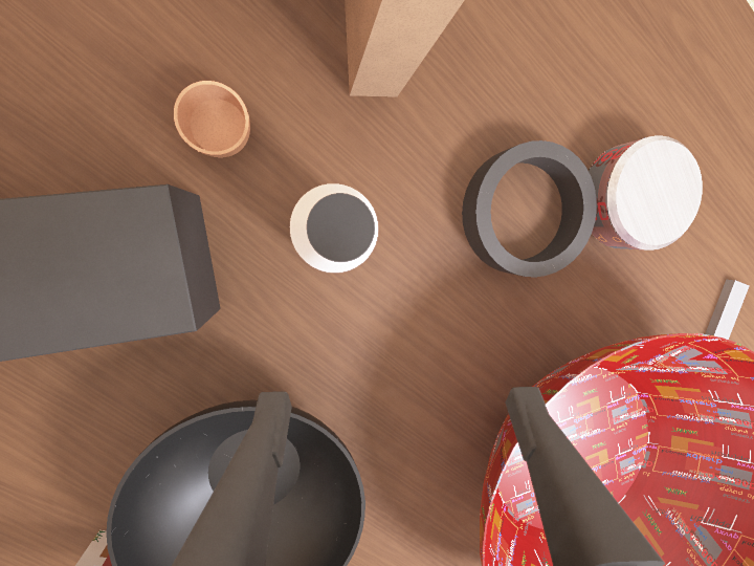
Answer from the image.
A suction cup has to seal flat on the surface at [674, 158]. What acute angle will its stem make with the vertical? Roughly 0°
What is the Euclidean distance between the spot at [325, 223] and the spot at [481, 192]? Roughly 14.5 cm
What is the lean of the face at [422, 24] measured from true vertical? Roughly 0°
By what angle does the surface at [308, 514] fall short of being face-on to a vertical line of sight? Roughly 40°
